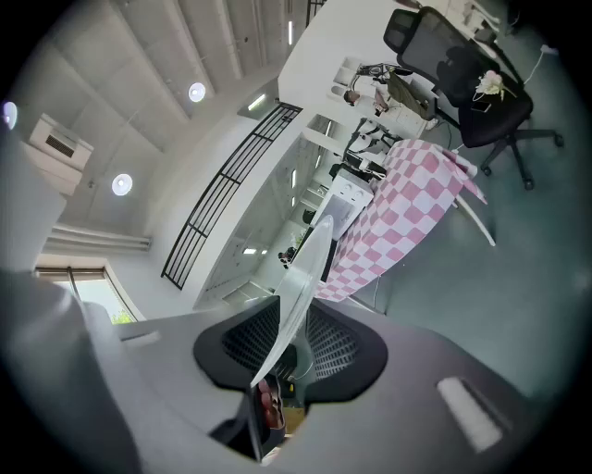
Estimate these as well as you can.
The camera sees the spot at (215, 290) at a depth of 151.6 in.
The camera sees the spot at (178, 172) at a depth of 111.7 in.
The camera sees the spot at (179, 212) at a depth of 113.5 in.
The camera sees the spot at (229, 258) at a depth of 144.8 in.
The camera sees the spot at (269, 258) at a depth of 227.7 in.
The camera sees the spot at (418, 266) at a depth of 38.7 in.
